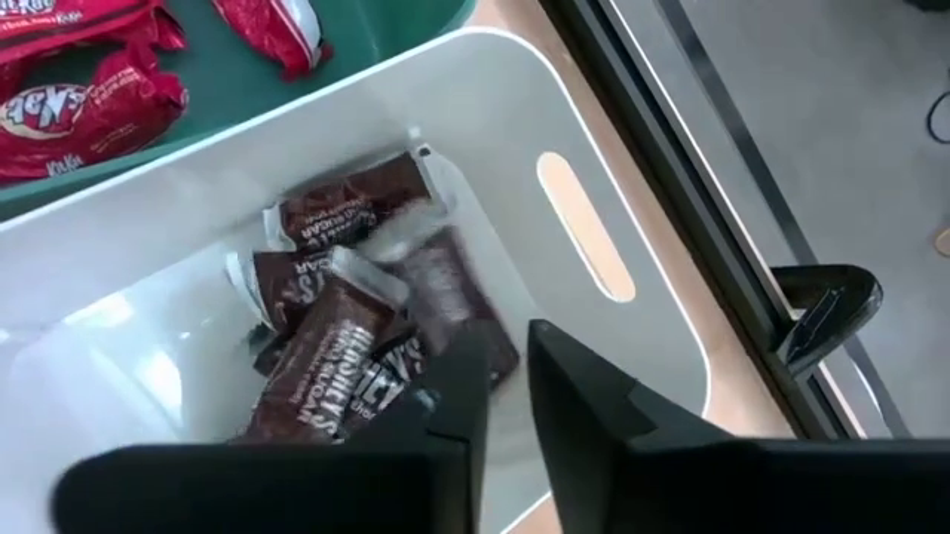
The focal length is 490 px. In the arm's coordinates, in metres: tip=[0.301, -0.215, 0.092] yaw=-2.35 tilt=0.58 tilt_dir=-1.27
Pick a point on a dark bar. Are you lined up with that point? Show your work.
Dark bar: at (444, 282)
Going straight down, the gripper lands at: (430, 342)
Gap right in the image ~ 0.004 m
Gap up in the image ~ 0.023 m
Image right, in the arm's axes = (cos(yaw), sin(yaw)) = (cos(-2.35), sin(-2.35)) = (-0.703, -0.711)
Image up, in the arm's axes = (-sin(yaw), cos(yaw)) = (0.711, -0.703)
Move = gap right * image right + gap up * image up = 0.004 * (-0.703, -0.711) + 0.023 * (0.711, -0.703) = (0.014, -0.019) m
Target = tip + move = (0.301, -0.215) + (0.014, -0.019) = (0.315, -0.234) m
Distance to move = sqrt(0.014**2 + (-0.019)**2) = 0.024 m
Lined up (within 0.02 m)? 0.024 >= 0.02, so no
